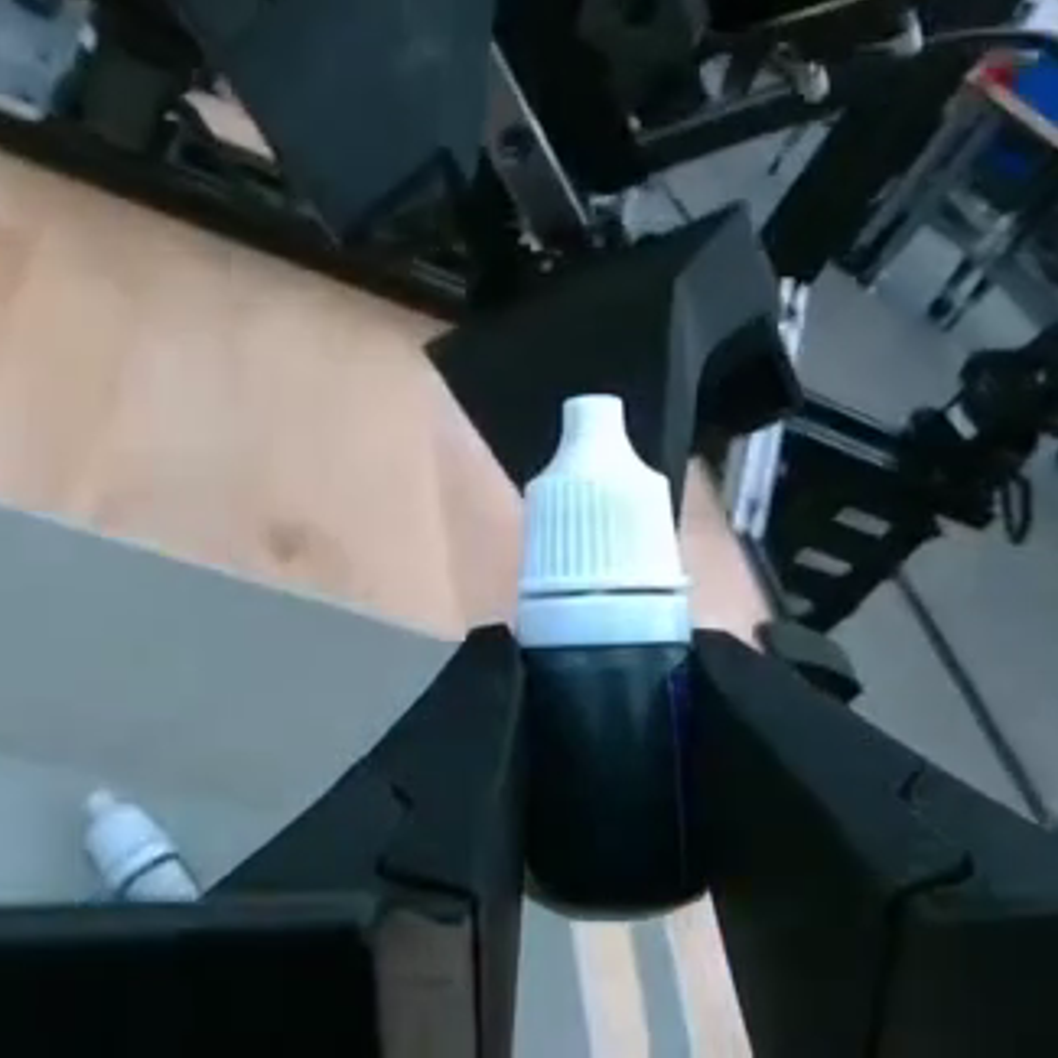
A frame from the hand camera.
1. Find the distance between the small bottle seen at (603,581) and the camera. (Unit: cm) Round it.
10cm
